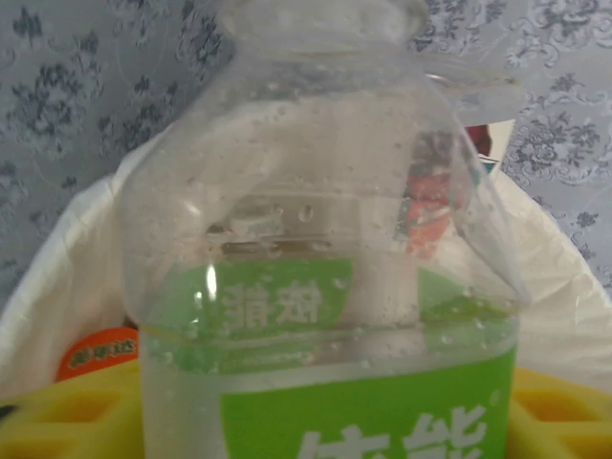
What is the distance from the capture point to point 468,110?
116 millimetres

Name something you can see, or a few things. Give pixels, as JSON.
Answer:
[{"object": "clear green-labelled bottle", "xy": [325, 316]}]

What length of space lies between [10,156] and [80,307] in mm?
133

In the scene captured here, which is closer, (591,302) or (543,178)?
(591,302)

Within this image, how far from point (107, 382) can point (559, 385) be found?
3.39 inches

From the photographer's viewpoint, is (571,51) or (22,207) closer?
(571,51)

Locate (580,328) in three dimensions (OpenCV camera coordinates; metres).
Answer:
(0.145, 0.053, 0.198)

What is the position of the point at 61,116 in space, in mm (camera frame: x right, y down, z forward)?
(-137, -63, 204)

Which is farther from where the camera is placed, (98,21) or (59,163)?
(59,163)

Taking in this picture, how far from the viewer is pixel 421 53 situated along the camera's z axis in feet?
0.837

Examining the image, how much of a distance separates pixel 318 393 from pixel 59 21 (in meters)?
0.193

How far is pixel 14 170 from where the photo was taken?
0.208 m

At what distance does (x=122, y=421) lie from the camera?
0.059m

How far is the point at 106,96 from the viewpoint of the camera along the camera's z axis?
0.720ft

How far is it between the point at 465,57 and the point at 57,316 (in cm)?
26.1

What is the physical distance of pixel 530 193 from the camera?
27.2cm

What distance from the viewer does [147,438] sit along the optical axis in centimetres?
5.9

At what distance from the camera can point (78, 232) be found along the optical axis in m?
0.103
